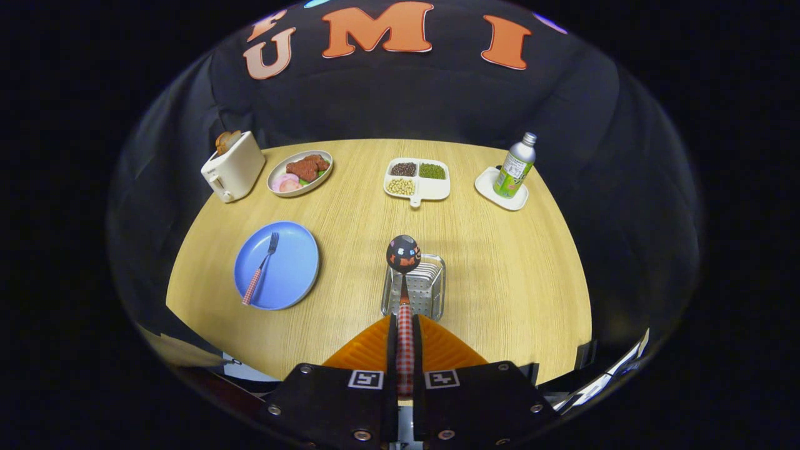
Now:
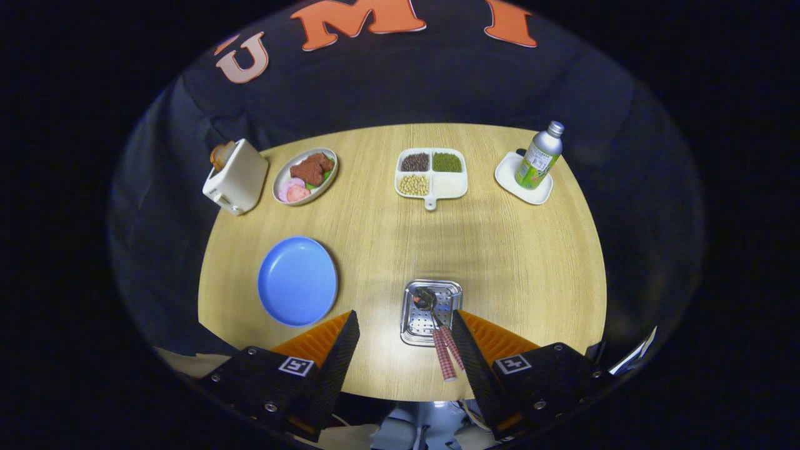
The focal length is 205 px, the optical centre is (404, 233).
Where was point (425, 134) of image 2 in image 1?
[415, 148]
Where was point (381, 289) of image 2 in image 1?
[362, 276]
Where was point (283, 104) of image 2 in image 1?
[291, 107]
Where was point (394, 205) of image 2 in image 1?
[381, 203]
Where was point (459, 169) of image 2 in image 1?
[443, 176]
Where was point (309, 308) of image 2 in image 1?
[283, 290]
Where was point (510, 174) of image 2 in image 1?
[489, 184]
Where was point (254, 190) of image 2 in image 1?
[248, 180]
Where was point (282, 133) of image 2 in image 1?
[282, 137]
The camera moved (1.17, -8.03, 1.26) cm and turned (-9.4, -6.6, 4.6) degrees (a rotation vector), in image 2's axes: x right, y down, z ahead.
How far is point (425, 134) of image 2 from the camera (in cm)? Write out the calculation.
Same point in image 1: (415, 148)
Lens distortion: too large to triangulate
Estimated depth ≈ 51.3 cm
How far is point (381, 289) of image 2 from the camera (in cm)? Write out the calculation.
Same point in image 1: (362, 276)
Lens distortion: too large to triangulate
Estimated depth ≈ 35.3 cm
